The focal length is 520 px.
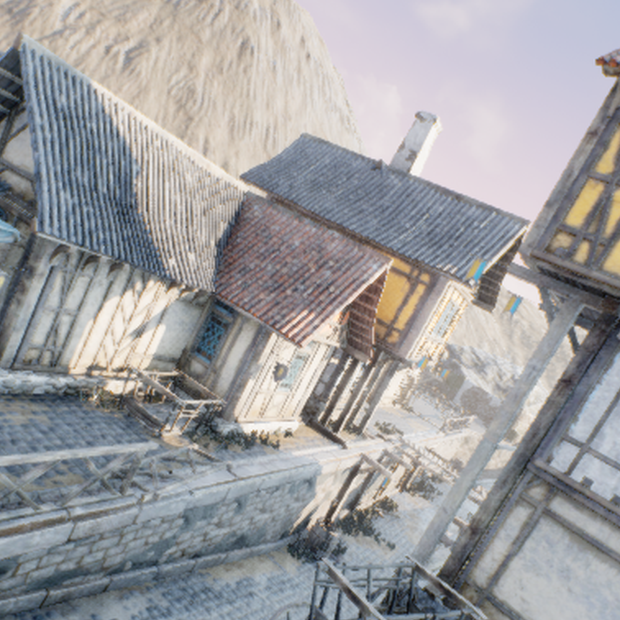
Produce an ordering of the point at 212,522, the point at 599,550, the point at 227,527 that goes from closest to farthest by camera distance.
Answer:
1. the point at 599,550
2. the point at 212,522
3. the point at 227,527

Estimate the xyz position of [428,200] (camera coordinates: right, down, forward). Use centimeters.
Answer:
(437, -382, 2000)

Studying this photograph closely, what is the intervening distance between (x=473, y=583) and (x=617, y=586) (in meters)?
2.21

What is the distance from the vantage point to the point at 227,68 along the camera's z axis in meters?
84.9

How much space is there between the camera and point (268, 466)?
43.3 feet

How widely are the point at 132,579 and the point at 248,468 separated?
146 inches

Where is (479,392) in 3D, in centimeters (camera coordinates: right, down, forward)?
(1566, 790, 4763)

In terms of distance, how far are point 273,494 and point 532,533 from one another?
7426 mm

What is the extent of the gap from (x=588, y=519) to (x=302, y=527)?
37.2ft

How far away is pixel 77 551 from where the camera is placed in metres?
8.21

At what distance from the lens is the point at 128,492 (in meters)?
8.85

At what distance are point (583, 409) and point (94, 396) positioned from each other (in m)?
10.3

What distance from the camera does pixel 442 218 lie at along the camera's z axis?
63.4 ft

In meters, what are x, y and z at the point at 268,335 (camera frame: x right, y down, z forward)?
(-1.11, 0.78, 14.08)

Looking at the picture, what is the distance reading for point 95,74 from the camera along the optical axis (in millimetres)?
70418

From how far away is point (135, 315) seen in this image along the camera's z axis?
13.1 meters

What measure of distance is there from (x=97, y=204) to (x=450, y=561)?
10.0 metres

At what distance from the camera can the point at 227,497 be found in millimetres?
11434

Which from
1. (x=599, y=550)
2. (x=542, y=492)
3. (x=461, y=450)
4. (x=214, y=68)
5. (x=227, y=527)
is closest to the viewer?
(x=599, y=550)

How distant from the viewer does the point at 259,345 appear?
46.4 ft

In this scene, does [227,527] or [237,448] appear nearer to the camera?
[227,527]

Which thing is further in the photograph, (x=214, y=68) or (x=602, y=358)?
(x=214, y=68)

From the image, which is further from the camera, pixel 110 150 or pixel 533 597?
pixel 110 150
